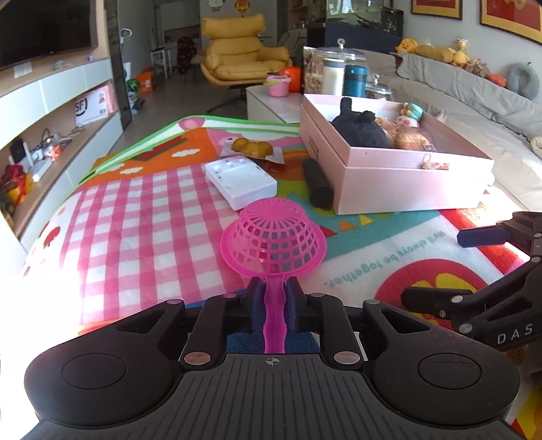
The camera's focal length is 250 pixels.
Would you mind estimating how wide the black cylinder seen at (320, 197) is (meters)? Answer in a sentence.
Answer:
A gripper closing on the black cylinder seen at (320, 197) needs an opening of about 0.020 m.
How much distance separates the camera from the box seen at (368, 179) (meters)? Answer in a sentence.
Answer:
In camera coordinates, the box seen at (368, 179) has a depth of 0.205 m.
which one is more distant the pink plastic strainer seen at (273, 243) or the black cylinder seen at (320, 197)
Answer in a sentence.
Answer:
Of the pink plastic strainer seen at (273, 243) and the black cylinder seen at (320, 197), the one with the larger depth is the black cylinder.
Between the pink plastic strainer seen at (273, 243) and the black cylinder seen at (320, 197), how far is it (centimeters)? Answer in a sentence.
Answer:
A straight line from the black cylinder seen at (320, 197) to the pink plastic strainer seen at (273, 243) would be 9.8 cm long.
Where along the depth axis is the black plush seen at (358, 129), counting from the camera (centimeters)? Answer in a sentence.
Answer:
The estimated depth of the black plush seen at (358, 129) from the camera is 23.5 cm.
